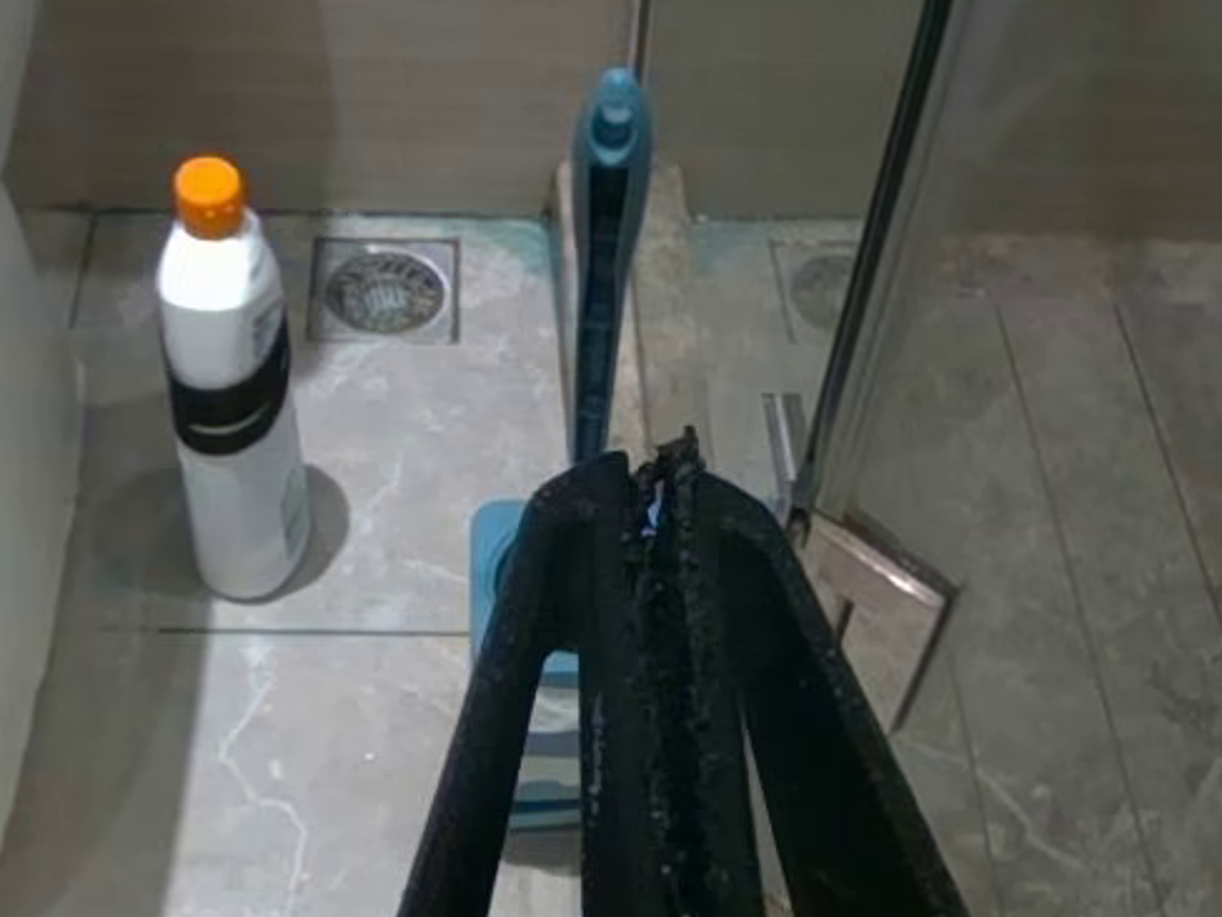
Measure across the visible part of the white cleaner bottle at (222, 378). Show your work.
Real size ~ 5.6 cm
Edges: (169, 385), (289, 370)
Apparent size = sqrt((289 - 169)**2 + (385 - 370)**2) = 121 px
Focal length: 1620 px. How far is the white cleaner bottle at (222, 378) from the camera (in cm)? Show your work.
Depth = focal length * real size / apparent size = 1620 * 5.6 / 121 = 75.0 cm
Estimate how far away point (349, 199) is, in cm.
103.4
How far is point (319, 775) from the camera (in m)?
0.81
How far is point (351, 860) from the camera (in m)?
0.79
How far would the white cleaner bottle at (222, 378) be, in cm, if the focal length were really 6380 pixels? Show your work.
Depth = focal length * real size / apparent size = 6380 * 5.6 / 121 = 295.3 cm
